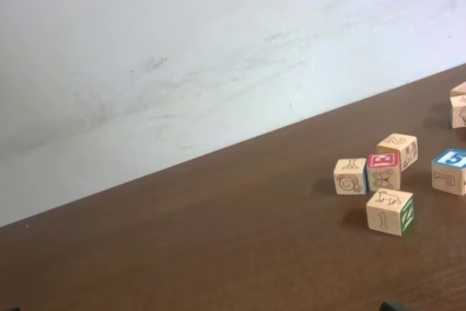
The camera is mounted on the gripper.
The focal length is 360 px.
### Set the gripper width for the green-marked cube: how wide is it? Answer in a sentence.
Edge to edge, the green-marked cube spans 0.044 m.

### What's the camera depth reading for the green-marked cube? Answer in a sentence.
The green-marked cube has a depth from the camera of 0.313 m.

